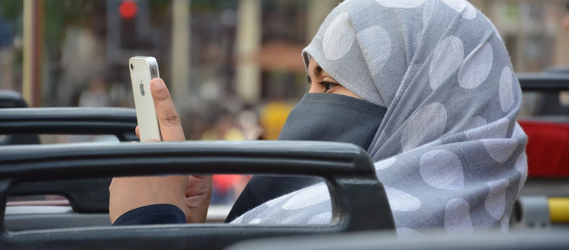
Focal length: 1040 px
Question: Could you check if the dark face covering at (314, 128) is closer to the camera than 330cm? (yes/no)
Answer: yes

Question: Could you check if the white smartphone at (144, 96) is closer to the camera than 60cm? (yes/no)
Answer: no

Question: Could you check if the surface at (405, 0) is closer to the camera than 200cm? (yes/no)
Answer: yes

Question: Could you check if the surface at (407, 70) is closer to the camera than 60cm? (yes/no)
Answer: no

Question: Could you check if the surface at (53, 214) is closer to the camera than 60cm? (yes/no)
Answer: no

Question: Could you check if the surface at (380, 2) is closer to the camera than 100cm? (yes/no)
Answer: no

